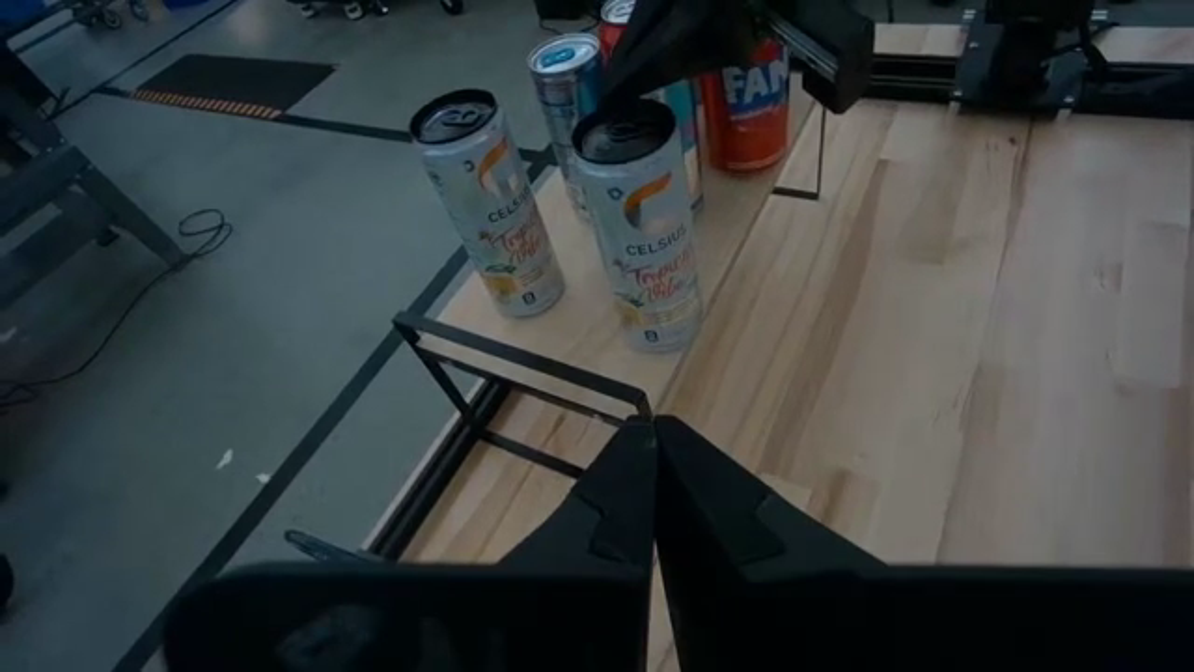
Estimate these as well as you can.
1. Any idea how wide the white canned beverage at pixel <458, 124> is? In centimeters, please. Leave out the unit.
5.3
